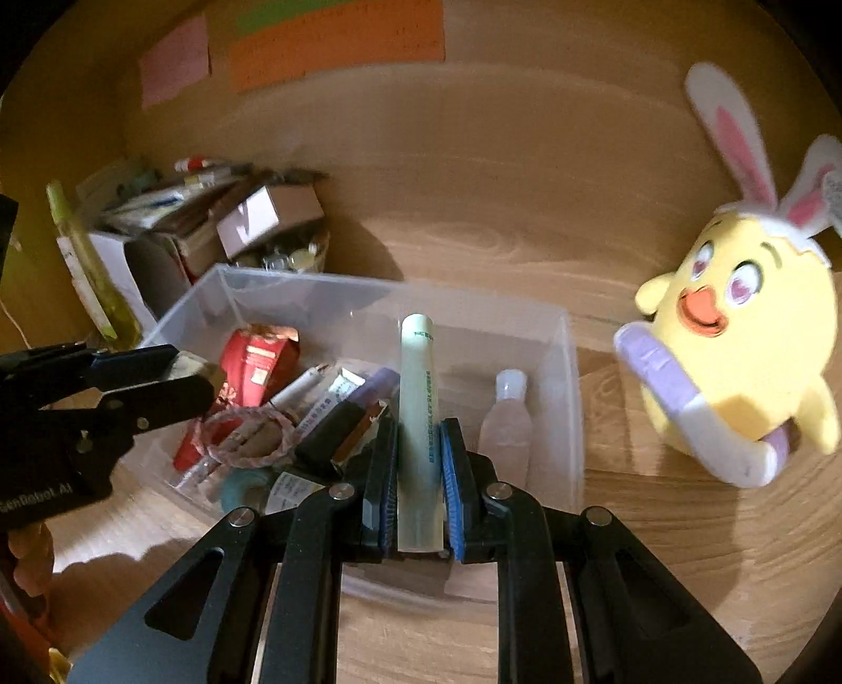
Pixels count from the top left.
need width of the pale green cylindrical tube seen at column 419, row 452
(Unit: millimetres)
14 mm
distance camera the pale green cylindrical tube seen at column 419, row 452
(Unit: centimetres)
11.0 cm
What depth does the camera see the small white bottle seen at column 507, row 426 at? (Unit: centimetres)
18.8 cm
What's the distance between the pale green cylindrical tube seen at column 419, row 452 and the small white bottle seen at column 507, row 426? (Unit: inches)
3.8 in
